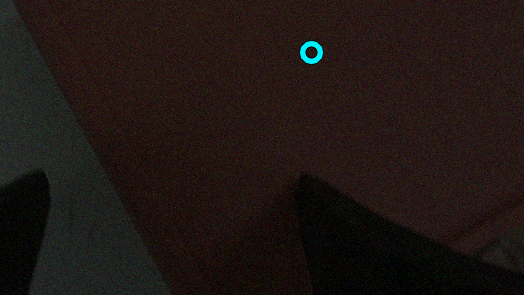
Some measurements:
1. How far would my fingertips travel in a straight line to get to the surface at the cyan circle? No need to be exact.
62 mm
